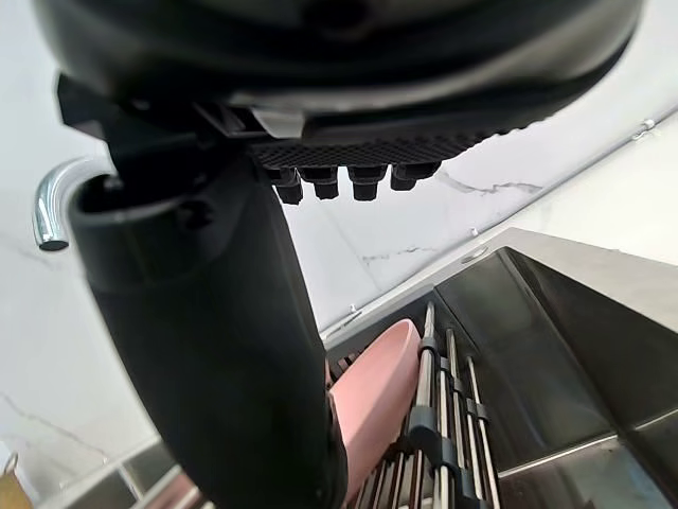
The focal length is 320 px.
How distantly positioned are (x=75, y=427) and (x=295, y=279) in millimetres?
958

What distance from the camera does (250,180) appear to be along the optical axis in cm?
5.6

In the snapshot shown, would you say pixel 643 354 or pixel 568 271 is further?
pixel 568 271

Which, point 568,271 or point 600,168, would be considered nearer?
point 568,271

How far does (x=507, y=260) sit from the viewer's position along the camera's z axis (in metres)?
0.266

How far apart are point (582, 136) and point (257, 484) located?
0.471m

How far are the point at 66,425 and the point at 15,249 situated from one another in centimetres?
41.6

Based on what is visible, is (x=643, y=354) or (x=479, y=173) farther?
(x=479, y=173)

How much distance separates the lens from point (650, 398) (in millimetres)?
126

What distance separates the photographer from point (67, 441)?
2.426 ft

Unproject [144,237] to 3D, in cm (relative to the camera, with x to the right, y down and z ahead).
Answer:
(-2.7, -0.4, 4.4)

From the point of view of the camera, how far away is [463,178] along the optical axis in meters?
0.415

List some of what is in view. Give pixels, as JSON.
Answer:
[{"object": "plate", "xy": [376, 403]}]

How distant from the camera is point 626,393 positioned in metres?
0.160

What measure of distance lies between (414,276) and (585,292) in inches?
11.79

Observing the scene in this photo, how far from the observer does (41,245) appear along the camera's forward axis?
0.268 m

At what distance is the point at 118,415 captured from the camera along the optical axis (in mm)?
672

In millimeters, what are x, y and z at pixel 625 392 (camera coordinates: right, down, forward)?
(146, 67, 161)
